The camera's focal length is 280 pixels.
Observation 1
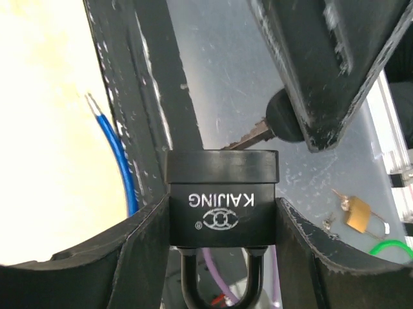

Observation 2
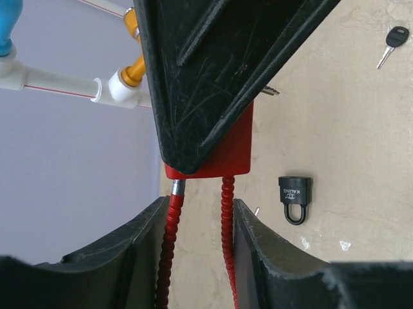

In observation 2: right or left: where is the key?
Right
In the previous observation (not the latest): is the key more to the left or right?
Right
